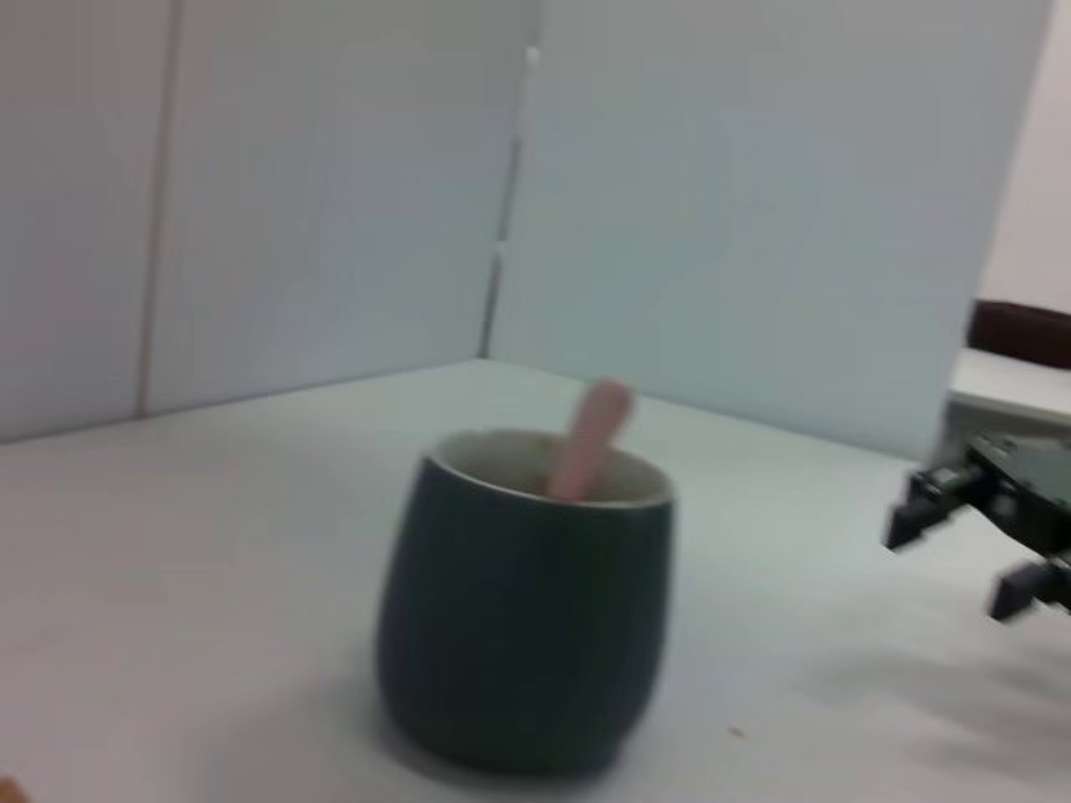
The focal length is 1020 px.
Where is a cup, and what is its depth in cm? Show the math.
Location: (522, 618)
Endpoints: (390, 574), (664, 633)
Span in the image = √((664 − 390)² + (633 − 574)²) = 280 px
True span ≈ 8.5 cm
Distance = focal length × true span / span in the image = 1020 × 8.5 / 280 = 31.0 cm
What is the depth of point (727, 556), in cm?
52.4
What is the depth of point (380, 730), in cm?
31.9
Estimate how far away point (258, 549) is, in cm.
44.3
